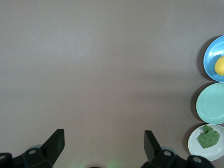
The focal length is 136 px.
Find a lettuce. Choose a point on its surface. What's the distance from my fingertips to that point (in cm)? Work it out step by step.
Where the fingertips would meet: at (104, 136), depth ≈ 16.4 cm
Lettuce: at (208, 137), depth ≈ 61.8 cm
Forward = object depth − fingertip depth = 61.8 − 16.4 = 45.4 cm
Right of the fingertips ≈ 45.0 cm
Down from the fingertips ≈ 17.6 cm
Straight-line distance = √(forward² + right² + down²) = √(45.4² + 45.0² + 17.6²) = 66.3 cm
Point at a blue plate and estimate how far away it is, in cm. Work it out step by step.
Pixel: (210, 56)
Edges: (213, 41), (213, 79)
Span in pixels = 79 − 41 = 38 px
Real span ≈ 16.2 cm
Distance from the camera = focal length × real span ÷ span in pixels = 136 × 16.2 ÷ 38 = 58.0 cm
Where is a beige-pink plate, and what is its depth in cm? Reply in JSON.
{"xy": [195, 147], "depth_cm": 64.8}
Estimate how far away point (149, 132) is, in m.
0.14
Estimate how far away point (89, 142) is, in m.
0.67
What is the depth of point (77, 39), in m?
0.57
